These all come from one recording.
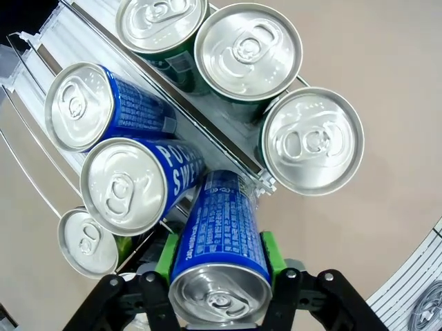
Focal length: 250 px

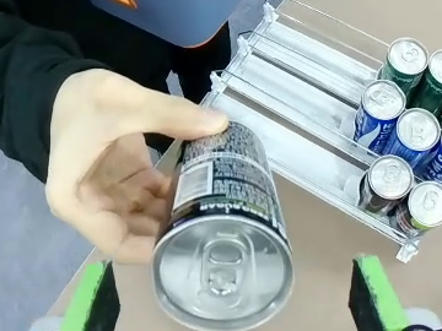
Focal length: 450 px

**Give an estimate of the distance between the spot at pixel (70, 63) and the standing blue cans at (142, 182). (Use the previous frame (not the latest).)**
24 centimetres.

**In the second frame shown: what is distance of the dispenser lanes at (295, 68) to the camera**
66 centimetres.

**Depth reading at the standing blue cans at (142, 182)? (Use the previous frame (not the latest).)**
12 centimetres.

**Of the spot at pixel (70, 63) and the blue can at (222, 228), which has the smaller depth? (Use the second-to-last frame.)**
The blue can at (222, 228).

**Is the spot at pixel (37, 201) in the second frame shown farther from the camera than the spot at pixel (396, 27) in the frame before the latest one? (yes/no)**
Yes.

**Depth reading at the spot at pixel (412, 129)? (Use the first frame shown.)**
24 centimetres.

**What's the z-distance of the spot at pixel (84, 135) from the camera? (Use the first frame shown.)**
12 centimetres.

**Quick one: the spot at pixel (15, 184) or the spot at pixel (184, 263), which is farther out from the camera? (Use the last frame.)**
The spot at pixel (15, 184).

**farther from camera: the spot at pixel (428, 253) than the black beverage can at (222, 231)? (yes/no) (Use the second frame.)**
Yes.

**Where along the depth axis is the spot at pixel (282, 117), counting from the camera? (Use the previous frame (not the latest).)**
11 centimetres.

